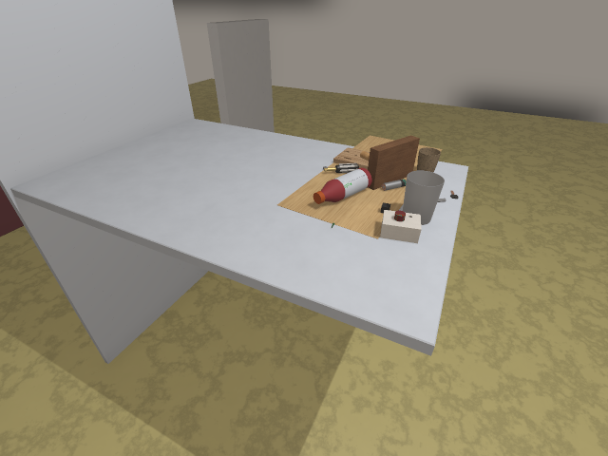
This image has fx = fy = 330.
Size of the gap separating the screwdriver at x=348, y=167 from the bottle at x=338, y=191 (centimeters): 6.5
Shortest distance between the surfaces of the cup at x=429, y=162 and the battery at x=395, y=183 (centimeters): 8.6
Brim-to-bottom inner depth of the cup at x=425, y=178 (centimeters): 10.3
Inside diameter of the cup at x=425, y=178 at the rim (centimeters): 7.8
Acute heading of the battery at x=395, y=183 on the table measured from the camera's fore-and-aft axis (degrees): 67
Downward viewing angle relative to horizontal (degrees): 35
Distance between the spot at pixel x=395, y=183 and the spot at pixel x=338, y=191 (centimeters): 19.0
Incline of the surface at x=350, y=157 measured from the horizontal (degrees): 2
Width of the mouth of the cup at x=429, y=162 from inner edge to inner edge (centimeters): 5.7
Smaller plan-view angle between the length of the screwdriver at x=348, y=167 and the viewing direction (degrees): 81
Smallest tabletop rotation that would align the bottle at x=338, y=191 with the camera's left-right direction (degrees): 41
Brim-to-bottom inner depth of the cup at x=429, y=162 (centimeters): 6.8
